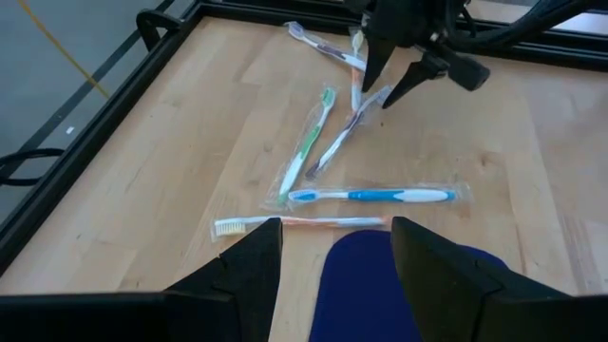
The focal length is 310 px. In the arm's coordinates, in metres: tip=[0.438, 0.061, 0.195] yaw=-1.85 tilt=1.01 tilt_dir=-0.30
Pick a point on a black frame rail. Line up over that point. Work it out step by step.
Black frame rail: at (113, 104)
Where the gripper would land: (313, 333)
Gap right in the picture ~ -0.256 m
Gap up in the picture ~ 0.261 m
Picture right, in the arm's axes = (cos(yaw), sin(yaw)) = (cos(-1.85), sin(-1.85)) = (-0.276, -0.961)
Picture up, in the arm's axes = (-sin(yaw), cos(yaw)) = (0.961, -0.276)
Move = gap right * picture right + gap up * picture up = -0.256 * (-0.276, -0.961) + 0.261 * (0.961, -0.276) = (0.321, 0.174) m
Target = tip + move = (0.438, 0.061) + (0.321, 0.174) = (0.759, 0.235) m
Distance to move = sqrt(0.321**2 + 0.174**2) = 0.365 m
Lined up already (within 0.02 m)? 0.365 >= 0.02, so no
